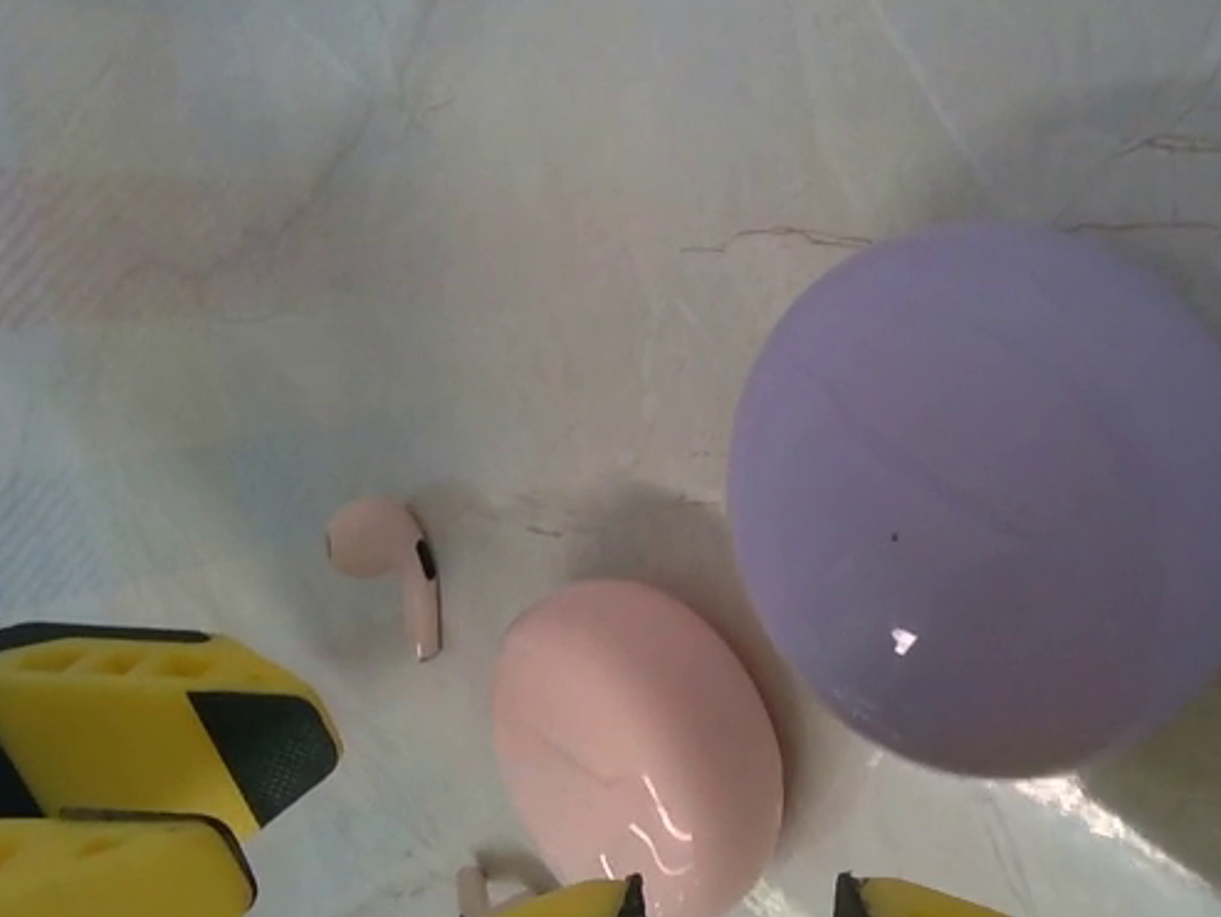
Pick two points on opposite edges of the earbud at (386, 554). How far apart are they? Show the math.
Physical span ≈ 2.6 cm
Edge pixels: (345, 508), (439, 613)
Span in pixels = √((439 - 345)² + (613 - 508)²) = 141 px
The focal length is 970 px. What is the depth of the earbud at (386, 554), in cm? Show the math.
Depth = focal length × physical span / span in pixels = 970 × 2.6 / 141 = 17.9 cm
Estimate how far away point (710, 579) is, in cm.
13.1
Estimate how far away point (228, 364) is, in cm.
22.6
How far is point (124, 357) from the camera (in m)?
0.28
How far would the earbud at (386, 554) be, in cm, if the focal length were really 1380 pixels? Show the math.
Depth = focal length × physical span / span in pixels = 1380 × 2.6 / 141 = 25.4 cm
